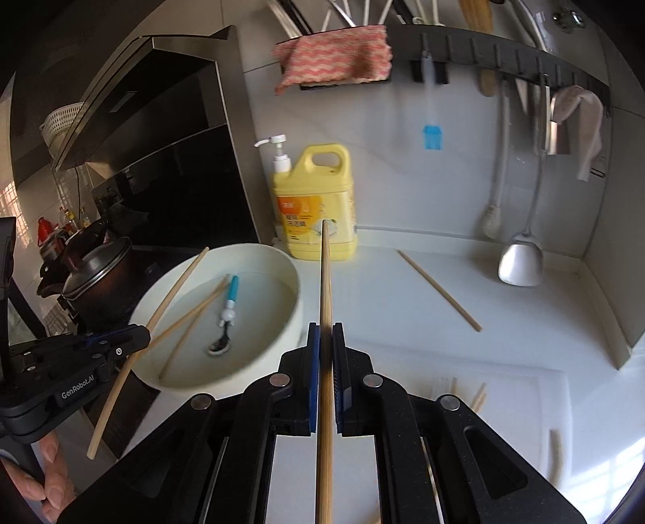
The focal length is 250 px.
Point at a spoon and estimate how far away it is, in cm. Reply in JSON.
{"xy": [227, 310], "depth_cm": 35.2}
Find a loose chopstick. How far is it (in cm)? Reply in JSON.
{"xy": [440, 290], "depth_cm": 38.1}
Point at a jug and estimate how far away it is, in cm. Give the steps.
Pixel: (314, 202)
Endpoints: (276, 206), (355, 200)
Size in the image = sqrt((355 - 276)^2 + (206 - 200)^2) = 79 px
Physical size ≈ 14.0 cm
Distance = focal length * physical size / size in the image = 250 * 14.0 / 79 = 44.3 cm
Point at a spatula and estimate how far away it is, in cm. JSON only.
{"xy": [520, 266], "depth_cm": 33.3}
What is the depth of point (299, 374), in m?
0.082
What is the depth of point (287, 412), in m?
0.065
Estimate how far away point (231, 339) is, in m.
0.329
